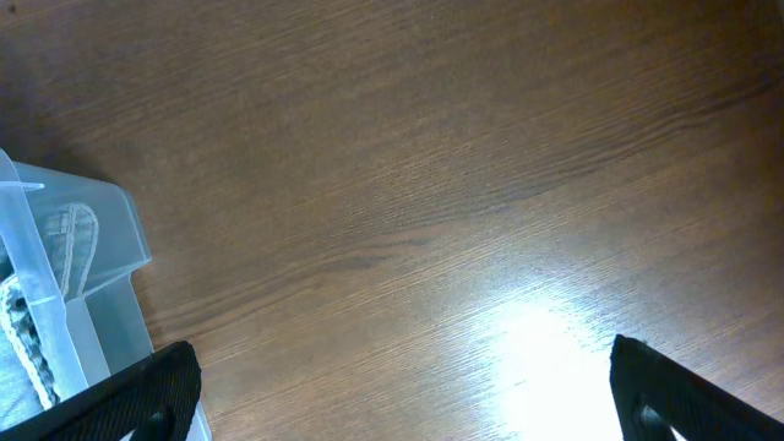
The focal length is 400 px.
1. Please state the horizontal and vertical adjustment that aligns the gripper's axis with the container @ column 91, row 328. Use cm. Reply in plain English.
It's 15.9 centimetres to the left and 6.9 centimetres down in the gripper's frame.
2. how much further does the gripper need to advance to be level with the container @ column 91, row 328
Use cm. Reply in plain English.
Looks like 9.4 centimetres.
